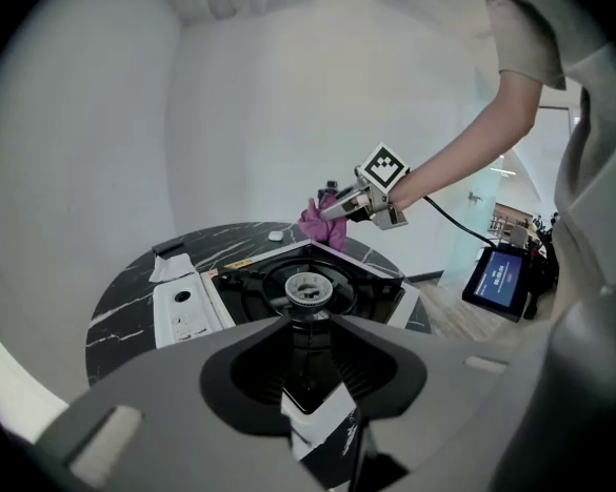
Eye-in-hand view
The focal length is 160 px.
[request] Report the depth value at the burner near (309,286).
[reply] 23.8 cm
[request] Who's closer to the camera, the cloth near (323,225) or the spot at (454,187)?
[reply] the cloth near (323,225)
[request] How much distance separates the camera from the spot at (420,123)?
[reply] 78.7 cm
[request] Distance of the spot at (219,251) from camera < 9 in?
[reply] no
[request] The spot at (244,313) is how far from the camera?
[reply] 17.1 cm
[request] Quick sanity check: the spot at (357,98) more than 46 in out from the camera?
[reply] no
